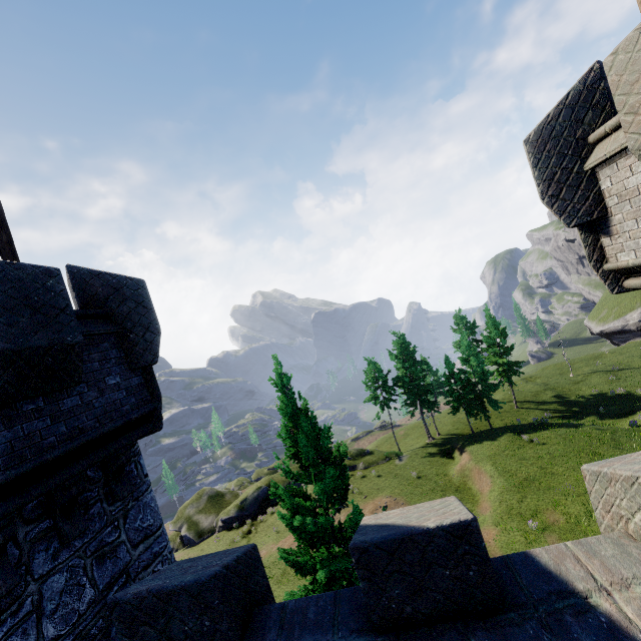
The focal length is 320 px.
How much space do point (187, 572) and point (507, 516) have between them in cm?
2461

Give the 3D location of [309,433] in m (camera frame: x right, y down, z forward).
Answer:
(-0.32, 3.44, 9.79)

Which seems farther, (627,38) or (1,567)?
(1,567)

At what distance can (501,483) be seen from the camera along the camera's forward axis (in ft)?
80.0

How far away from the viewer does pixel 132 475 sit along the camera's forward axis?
623 centimetres

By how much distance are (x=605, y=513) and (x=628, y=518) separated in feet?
1.57

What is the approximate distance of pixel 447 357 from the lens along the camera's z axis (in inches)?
1378

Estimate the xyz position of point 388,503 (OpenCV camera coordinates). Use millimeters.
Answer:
(6091, 16468, 28875)

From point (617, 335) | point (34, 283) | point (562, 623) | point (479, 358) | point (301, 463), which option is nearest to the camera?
point (562, 623)

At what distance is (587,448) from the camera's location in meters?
24.5

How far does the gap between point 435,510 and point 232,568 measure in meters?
2.65

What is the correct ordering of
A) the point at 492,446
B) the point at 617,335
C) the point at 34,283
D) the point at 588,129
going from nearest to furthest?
the point at 34,283, the point at 588,129, the point at 492,446, the point at 617,335

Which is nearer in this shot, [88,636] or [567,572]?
[567,572]

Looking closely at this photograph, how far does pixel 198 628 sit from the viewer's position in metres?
3.64

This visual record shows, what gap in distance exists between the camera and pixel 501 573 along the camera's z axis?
3631 mm

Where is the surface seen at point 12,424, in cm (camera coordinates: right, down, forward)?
(-395, 133, 411)

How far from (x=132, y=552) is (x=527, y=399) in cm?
4743

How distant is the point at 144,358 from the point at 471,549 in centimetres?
625

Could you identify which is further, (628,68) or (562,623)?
(628,68)

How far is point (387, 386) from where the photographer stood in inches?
1505

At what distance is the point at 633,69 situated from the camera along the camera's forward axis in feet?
12.0

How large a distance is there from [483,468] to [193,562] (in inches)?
1143

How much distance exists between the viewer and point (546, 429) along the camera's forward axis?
29062 millimetres
